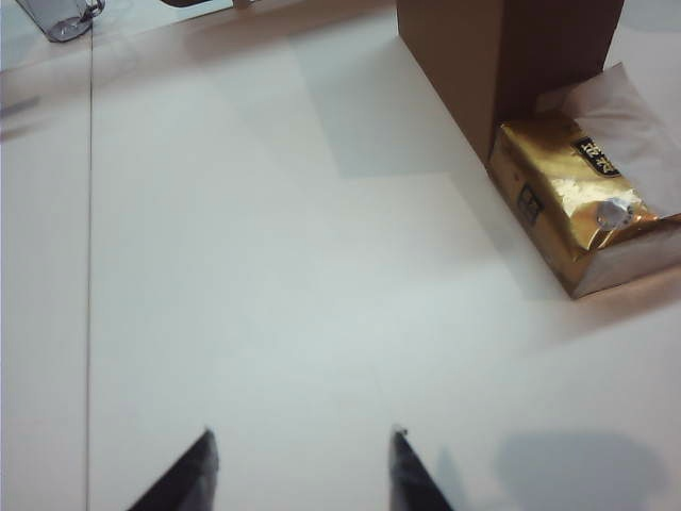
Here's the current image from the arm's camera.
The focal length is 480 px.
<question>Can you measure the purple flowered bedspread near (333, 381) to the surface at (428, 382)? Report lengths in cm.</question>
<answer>I can't tell, because I don't see any purple flowered bedspread.</answer>
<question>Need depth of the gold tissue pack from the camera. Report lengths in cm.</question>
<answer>The gold tissue pack appears at a camera distance of 32.5 centimetres.</answer>
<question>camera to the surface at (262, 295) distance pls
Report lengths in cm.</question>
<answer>The z-distance from the camera to the surface at (262, 295) is 38.2 centimetres.</answer>
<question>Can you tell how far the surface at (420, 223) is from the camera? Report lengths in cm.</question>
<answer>Relative to the camera, the surface at (420, 223) sits at a depth of 40.4 centimetres.</answer>
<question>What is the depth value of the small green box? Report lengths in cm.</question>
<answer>This photo doesn't show any small green box.</answer>
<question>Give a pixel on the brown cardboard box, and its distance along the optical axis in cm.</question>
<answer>(500, 53), 33.6 centimetres</answer>
